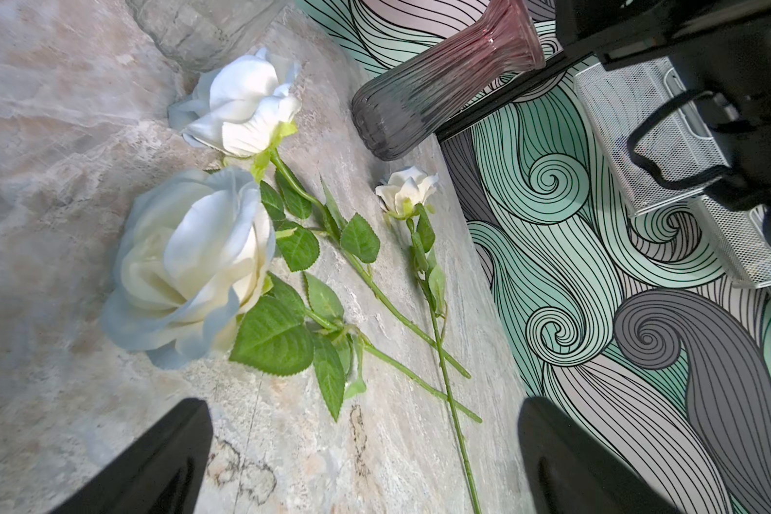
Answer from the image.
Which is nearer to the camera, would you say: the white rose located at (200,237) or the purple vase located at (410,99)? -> That would be the white rose.
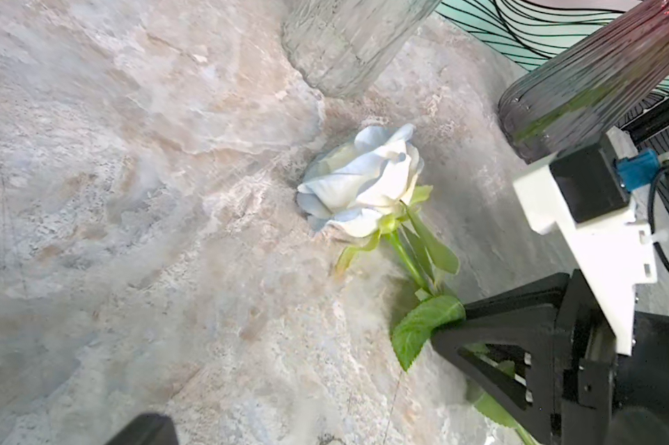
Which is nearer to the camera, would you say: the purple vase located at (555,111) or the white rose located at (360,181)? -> That would be the white rose.
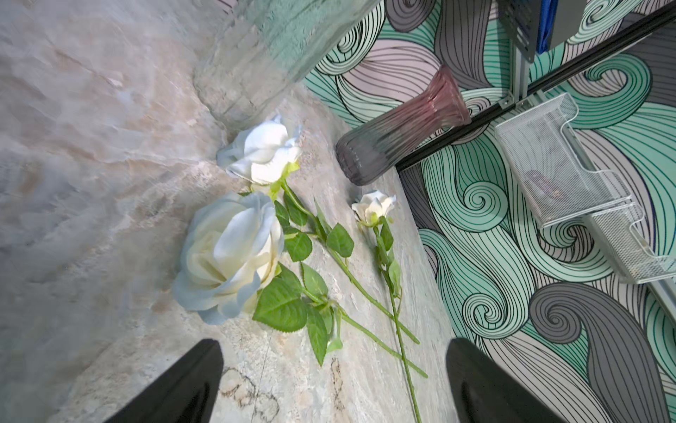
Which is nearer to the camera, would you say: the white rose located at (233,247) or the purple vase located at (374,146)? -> That would be the white rose.
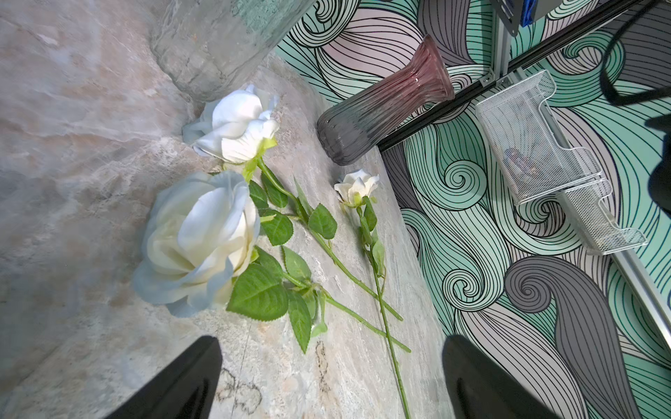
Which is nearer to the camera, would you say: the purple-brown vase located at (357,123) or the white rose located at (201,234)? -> That would be the white rose.
